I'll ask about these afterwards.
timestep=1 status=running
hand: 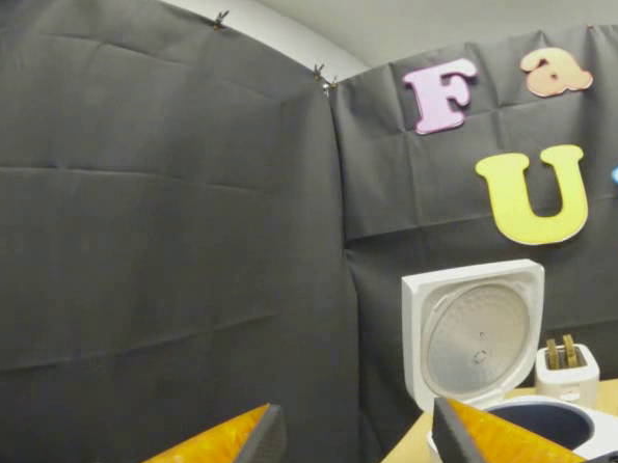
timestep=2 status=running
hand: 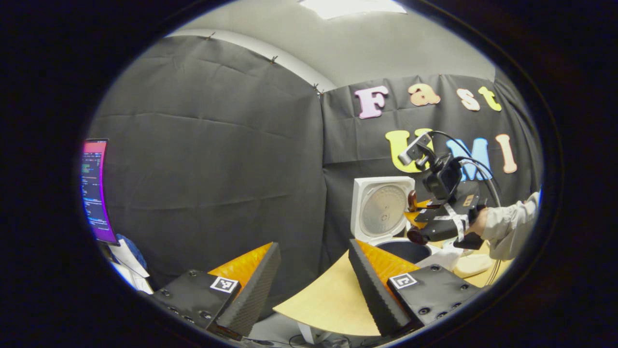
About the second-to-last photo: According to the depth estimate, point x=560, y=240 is 78 cm from the camera.
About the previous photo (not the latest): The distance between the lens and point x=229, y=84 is 100 cm.
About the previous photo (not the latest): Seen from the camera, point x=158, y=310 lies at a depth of 68 cm.
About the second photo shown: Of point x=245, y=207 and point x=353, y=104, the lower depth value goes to point x=245, y=207.
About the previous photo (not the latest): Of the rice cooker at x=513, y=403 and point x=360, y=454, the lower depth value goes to the rice cooker at x=513, y=403.
